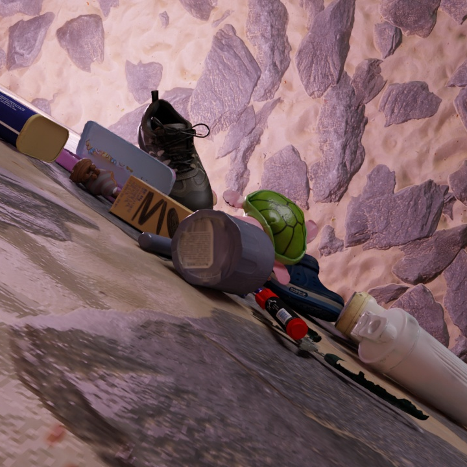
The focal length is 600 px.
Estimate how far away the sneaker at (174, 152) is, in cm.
96.4
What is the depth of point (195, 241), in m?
0.734
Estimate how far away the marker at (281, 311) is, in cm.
64.1
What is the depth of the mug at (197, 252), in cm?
64.4
